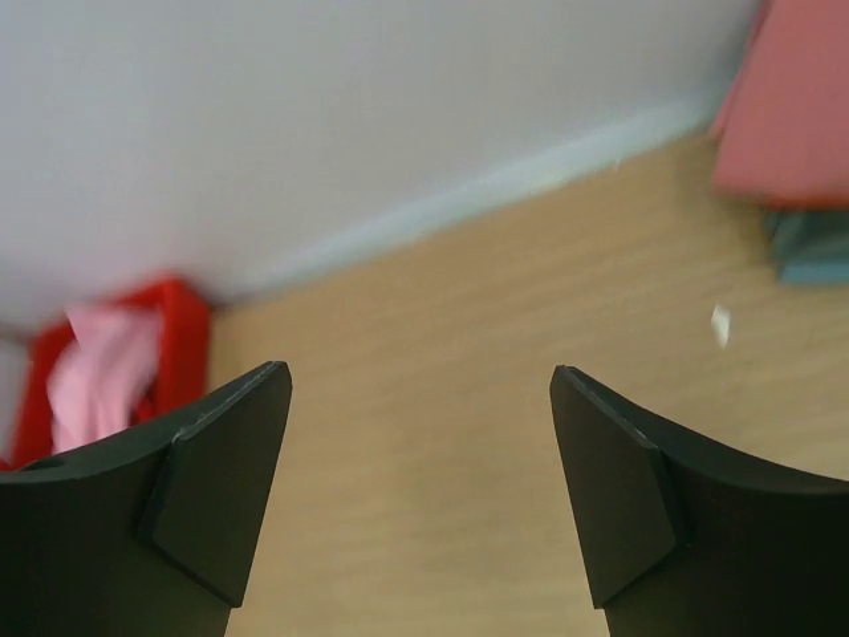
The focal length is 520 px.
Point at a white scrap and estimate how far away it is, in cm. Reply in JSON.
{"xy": [720, 319], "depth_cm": 41.5}
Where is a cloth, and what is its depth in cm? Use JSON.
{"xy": [98, 378], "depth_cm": 55.7}
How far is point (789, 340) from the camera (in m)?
0.389
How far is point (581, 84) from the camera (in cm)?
46.4
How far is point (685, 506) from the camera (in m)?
0.075
